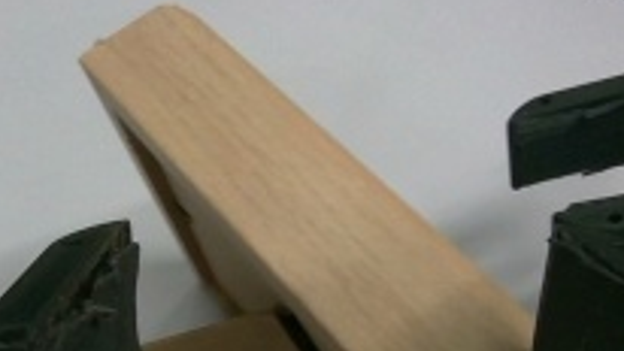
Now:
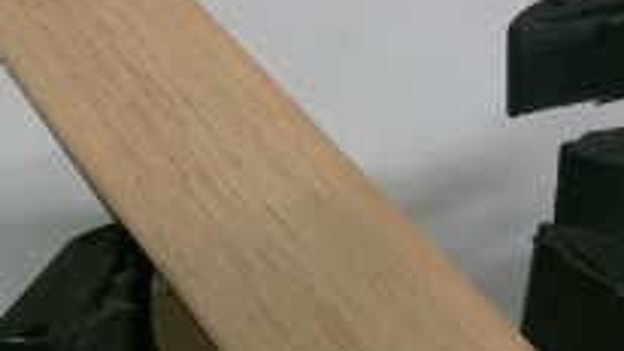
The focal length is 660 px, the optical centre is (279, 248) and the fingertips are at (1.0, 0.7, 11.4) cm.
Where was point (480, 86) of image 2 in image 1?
[491, 143]
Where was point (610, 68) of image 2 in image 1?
[590, 148]
